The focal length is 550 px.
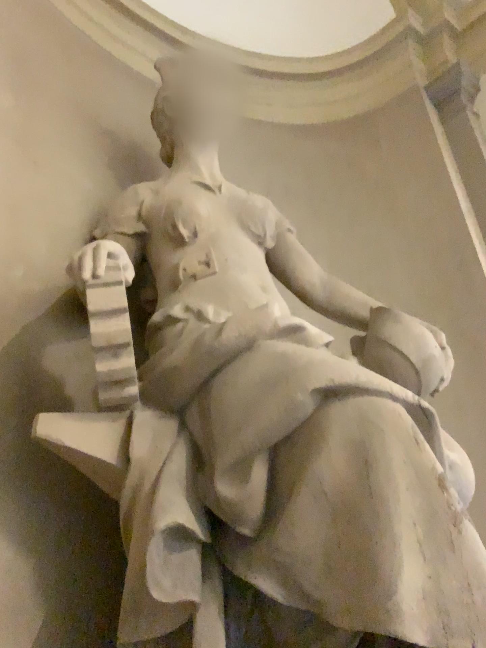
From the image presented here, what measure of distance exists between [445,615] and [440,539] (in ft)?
0.49

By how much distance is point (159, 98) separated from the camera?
2.74 meters

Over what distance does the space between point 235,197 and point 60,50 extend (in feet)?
4.45

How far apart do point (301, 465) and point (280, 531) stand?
17 centimetres

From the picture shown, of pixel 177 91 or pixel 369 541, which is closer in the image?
pixel 369 541

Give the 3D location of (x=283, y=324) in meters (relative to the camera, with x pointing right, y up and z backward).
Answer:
(0.13, -0.01, -1.79)

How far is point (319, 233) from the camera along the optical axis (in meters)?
3.71

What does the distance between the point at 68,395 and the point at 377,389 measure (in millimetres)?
1393

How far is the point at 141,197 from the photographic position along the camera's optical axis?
2.53m

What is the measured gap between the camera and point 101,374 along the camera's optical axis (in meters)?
1.62

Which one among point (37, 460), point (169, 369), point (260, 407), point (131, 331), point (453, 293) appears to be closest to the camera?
point (260, 407)

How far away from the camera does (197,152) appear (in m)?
2.68

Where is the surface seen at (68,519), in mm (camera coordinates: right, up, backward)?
(-655, -733, -2033)

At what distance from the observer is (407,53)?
403 centimetres

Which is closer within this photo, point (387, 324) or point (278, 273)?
point (387, 324)

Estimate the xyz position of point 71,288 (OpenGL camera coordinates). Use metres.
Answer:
(-0.78, 0.15, -2.44)

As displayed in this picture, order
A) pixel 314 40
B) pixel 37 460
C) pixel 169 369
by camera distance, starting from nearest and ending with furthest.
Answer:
pixel 169 369 < pixel 37 460 < pixel 314 40

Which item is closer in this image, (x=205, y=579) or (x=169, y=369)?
(x=205, y=579)

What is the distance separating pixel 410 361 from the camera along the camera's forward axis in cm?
202

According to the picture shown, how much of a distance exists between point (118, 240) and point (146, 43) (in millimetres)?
1933

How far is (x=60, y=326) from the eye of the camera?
2332 mm

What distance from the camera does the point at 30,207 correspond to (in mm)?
2381

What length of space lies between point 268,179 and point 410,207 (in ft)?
3.21
